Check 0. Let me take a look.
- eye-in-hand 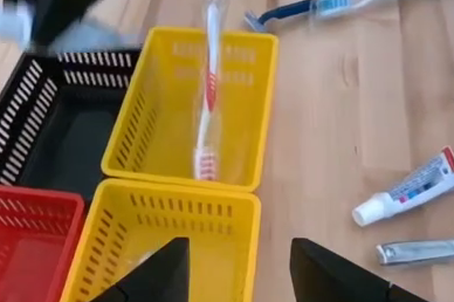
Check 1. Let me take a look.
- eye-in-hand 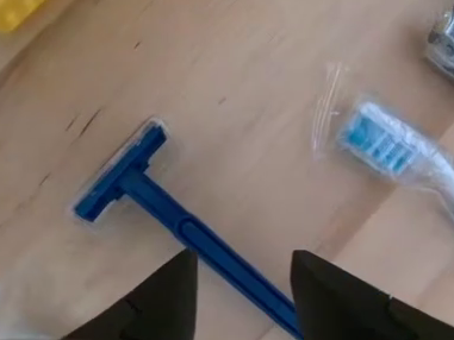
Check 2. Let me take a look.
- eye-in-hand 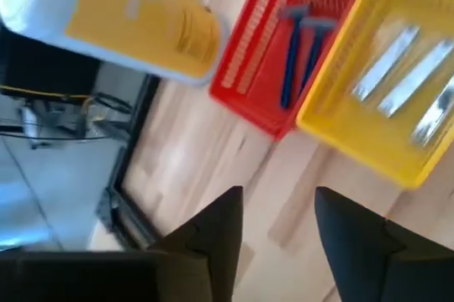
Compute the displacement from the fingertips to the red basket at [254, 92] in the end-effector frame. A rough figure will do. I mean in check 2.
Looks like 13 millimeters left, 11 millimeters up and 250 millimeters forward.

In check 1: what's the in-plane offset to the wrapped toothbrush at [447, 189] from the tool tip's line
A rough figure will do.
Approximately 93 millimeters right and 4 millimeters up.

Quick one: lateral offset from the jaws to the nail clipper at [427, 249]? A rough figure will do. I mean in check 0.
For the nail clipper at [427, 249]: 150 millimeters right.

